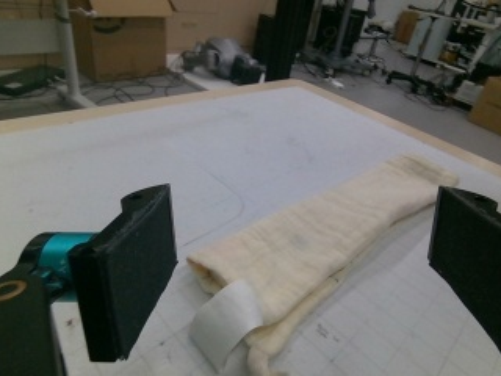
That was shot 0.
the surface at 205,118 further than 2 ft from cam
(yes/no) No
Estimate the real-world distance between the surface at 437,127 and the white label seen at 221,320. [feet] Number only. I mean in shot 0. 9.3
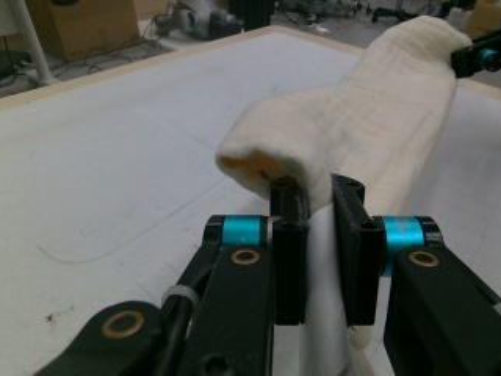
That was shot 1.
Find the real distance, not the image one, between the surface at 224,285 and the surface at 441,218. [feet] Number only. 0.7
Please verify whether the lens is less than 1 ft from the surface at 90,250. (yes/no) Yes
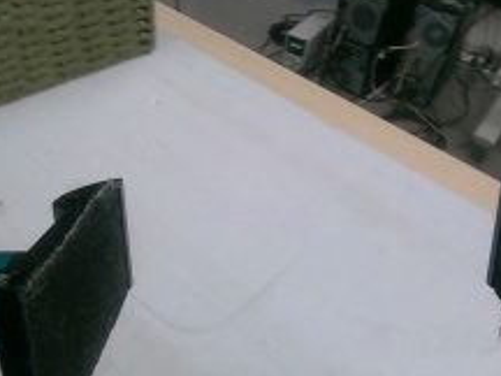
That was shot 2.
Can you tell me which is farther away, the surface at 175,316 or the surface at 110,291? surface at 175,316
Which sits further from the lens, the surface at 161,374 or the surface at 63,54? surface at 63,54
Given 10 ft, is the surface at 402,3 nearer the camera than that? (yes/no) Yes
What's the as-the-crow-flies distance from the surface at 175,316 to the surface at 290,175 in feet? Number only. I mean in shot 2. 0.5
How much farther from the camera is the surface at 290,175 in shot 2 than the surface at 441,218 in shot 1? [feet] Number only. 0.5
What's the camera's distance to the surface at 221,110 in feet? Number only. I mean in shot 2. 1.4
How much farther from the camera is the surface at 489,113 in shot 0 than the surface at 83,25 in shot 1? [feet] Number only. 1.8
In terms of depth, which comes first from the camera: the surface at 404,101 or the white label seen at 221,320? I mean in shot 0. white label seen at 221,320
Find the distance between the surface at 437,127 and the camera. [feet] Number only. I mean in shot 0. 8.4
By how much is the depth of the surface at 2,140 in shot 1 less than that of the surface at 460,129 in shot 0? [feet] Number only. 7.5
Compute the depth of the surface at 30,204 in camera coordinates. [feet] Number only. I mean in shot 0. 0.9
